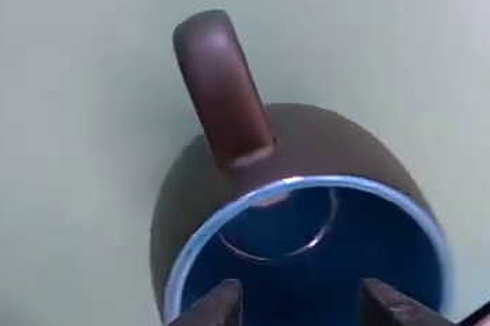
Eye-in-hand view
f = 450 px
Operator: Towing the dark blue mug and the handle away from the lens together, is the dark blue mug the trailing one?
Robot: No.
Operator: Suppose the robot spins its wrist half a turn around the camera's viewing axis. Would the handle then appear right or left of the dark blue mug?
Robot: Right.
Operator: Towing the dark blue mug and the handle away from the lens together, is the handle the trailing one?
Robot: Yes.
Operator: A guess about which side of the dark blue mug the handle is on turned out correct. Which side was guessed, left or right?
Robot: Left.
